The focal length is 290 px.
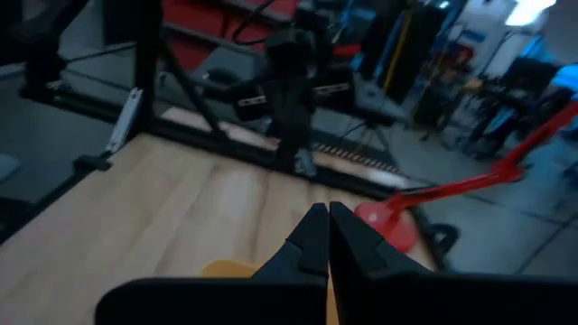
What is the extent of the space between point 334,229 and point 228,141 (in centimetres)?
67.7

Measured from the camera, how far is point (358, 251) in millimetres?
68

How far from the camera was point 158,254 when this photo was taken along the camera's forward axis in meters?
0.448

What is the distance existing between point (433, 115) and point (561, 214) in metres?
2.092

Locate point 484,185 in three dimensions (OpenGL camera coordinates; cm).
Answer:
(38.7, -4.1, -58.4)

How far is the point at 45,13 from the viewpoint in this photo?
2.069 feet

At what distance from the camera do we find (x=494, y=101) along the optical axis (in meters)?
4.344

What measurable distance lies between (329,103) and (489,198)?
3.593m

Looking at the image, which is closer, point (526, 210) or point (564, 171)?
point (526, 210)

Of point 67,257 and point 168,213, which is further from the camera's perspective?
point 168,213

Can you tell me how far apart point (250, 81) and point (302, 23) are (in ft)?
0.391

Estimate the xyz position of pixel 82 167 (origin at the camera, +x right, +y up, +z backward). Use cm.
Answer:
(-39.7, -0.4, -55.0)

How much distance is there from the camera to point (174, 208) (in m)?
0.535

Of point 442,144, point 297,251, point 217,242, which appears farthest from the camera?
point 442,144

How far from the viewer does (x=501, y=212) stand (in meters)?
3.034

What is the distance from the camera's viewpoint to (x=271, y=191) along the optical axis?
0.674 m

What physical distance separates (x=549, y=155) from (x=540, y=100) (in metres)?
1.519

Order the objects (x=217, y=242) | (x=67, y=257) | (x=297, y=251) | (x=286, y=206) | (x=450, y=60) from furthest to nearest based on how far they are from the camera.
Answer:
(x=450, y=60)
(x=286, y=206)
(x=217, y=242)
(x=67, y=257)
(x=297, y=251)

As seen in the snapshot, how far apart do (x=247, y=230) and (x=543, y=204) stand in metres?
4.368

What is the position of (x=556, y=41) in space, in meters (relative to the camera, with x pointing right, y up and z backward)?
(0.433, 0.202, -0.476)

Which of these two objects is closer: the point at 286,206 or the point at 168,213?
the point at 168,213

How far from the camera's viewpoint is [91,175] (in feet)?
1.770

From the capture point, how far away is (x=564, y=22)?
0.463 meters
